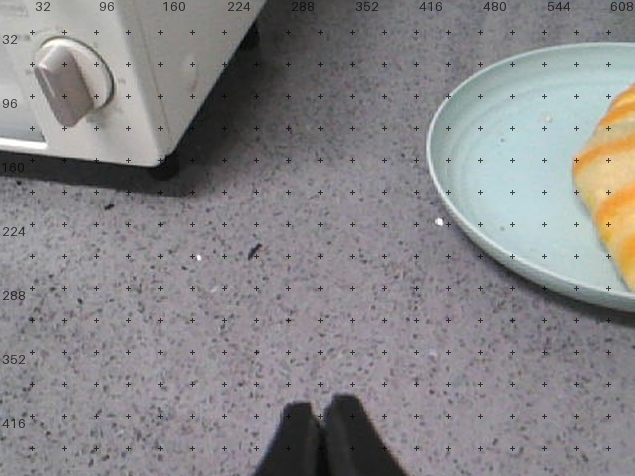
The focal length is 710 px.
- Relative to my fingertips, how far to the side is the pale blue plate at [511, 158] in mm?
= right 104
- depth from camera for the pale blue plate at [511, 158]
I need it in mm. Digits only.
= 386
